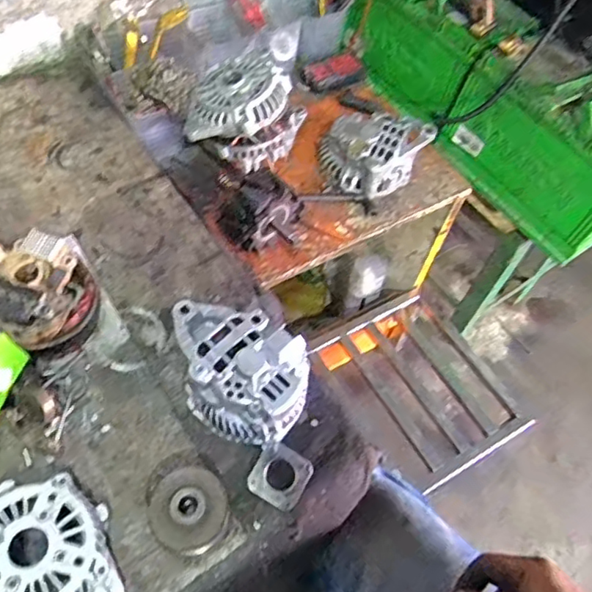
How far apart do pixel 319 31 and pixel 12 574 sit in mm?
881

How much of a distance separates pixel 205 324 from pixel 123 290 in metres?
0.123

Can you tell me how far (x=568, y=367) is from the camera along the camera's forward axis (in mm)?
1272

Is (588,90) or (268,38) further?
(268,38)

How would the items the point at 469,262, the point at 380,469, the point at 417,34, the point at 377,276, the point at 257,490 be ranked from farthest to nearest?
the point at 469,262, the point at 377,276, the point at 417,34, the point at 380,469, the point at 257,490

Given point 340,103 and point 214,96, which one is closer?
point 214,96

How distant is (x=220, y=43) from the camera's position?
3.087 feet

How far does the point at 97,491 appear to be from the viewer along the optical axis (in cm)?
54.1

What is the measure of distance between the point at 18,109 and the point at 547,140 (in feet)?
2.513

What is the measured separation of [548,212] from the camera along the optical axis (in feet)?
3.026

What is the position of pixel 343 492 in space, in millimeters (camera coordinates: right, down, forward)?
(45, 186, 573)

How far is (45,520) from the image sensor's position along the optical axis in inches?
19.24

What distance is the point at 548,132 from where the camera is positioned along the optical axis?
852mm

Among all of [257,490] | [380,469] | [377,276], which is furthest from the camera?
[377,276]

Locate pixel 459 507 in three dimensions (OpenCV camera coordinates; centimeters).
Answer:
(30.3, 39.0, 112.6)

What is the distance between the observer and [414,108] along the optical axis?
1047 millimetres

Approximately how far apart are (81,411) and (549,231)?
29.31 inches

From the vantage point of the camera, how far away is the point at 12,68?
847mm

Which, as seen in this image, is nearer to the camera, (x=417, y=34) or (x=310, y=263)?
(x=310, y=263)

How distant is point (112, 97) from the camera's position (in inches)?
32.37

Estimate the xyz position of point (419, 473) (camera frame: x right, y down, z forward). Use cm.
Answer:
(19.3, 27.7, 94.6)

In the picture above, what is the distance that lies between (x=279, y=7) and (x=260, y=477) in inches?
31.19

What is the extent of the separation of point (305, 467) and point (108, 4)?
739 millimetres
